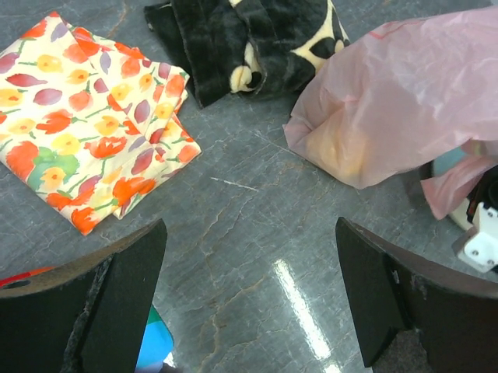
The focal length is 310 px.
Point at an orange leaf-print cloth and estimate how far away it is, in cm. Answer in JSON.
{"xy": [94, 136], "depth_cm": 36.7}
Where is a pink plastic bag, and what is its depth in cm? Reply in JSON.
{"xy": [408, 93], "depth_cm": 31.7}
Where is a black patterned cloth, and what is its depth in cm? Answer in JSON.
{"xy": [253, 47], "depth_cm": 41.4}
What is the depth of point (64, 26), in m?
0.38
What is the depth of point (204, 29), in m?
0.43
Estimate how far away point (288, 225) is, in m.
0.42
